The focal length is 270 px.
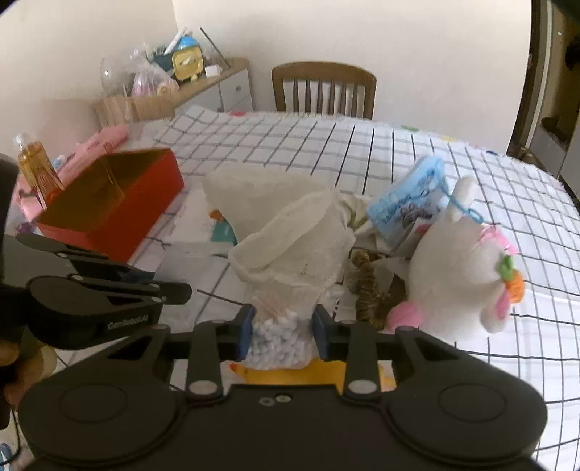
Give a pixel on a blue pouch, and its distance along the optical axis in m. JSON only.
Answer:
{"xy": [410, 207], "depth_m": 0.230}

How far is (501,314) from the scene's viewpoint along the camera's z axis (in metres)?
0.12

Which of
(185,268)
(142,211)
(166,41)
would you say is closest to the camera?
(185,268)

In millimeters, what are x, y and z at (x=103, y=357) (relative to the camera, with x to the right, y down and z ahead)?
(-53, 32, 60)

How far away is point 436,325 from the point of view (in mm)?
174

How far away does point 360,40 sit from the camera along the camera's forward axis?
0.83 meters

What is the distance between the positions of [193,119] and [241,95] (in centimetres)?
62.4

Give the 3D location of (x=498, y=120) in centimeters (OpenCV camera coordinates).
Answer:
(99.0, -59.2, 84.7)

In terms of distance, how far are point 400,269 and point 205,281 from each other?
0.630ft

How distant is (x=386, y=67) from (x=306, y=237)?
1068 mm

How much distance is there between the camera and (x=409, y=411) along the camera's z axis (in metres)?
0.04

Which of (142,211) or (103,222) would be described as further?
(142,211)

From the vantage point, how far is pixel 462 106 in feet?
2.90

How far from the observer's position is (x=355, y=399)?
0.05m

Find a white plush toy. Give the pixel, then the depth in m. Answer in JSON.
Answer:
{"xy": [460, 275], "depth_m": 0.157}

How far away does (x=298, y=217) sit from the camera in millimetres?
246

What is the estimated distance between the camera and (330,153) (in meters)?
0.41

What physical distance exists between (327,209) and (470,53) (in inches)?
45.31

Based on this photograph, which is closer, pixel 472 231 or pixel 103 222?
pixel 472 231
